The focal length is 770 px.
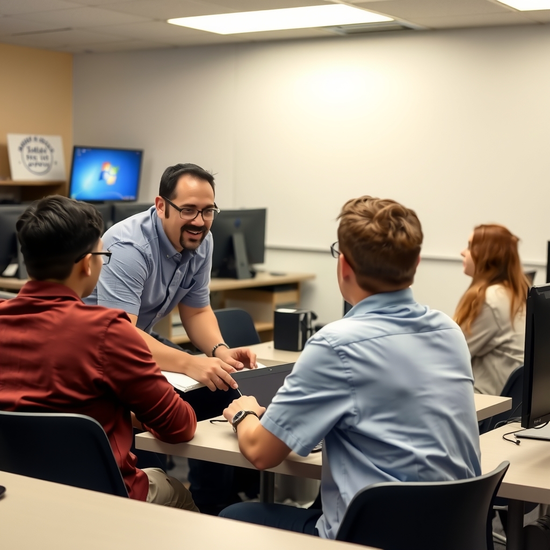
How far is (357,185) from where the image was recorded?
5906 mm

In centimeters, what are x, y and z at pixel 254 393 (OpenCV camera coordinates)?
(-6, 34, 223)

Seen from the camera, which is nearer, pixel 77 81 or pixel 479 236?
pixel 479 236

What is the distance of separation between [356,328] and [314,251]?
15.1 ft

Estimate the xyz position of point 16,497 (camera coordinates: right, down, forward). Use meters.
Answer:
(-0.47, 0.41, 1.41)

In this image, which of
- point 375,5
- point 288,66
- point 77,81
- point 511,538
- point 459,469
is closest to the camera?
point 459,469

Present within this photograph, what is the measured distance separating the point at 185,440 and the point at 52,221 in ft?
2.10

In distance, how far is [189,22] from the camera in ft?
18.0

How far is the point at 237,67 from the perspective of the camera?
21.1 ft

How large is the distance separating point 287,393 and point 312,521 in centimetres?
43

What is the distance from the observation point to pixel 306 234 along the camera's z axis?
6184 millimetres

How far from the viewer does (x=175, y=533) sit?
4.08 ft

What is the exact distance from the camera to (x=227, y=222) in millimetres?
5547

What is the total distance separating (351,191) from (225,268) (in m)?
1.15

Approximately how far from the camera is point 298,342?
11.3 feet

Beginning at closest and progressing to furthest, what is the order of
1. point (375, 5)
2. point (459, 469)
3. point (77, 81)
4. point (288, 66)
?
1. point (459, 469)
2. point (375, 5)
3. point (288, 66)
4. point (77, 81)

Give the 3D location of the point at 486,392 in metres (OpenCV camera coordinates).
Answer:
(0.90, 0.50, 3.26)

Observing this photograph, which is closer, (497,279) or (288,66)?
(497,279)

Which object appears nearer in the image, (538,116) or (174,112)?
(538,116)

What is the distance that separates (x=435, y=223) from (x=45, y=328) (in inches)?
166

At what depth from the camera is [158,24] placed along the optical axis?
18.3 feet

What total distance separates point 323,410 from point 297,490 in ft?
5.23

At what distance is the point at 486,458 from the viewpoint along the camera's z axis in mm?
1965
